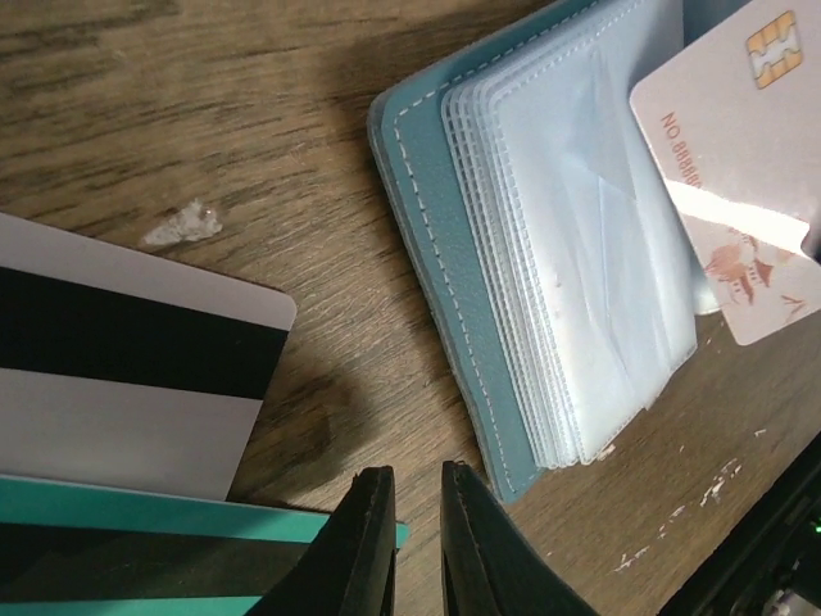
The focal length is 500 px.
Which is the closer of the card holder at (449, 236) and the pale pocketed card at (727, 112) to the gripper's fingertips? the card holder
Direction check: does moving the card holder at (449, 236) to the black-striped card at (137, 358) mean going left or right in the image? left
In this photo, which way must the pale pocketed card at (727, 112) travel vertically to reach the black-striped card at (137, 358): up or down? down
